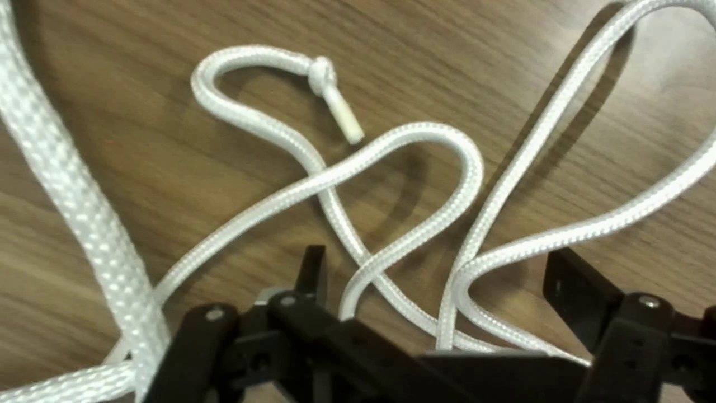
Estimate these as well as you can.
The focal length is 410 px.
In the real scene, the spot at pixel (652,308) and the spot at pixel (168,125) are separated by 16.4 cm, point to point.
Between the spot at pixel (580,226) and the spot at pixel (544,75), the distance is 5.7 cm.
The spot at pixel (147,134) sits 14.9 cm from the camera.
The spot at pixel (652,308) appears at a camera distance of 11.2 cm.
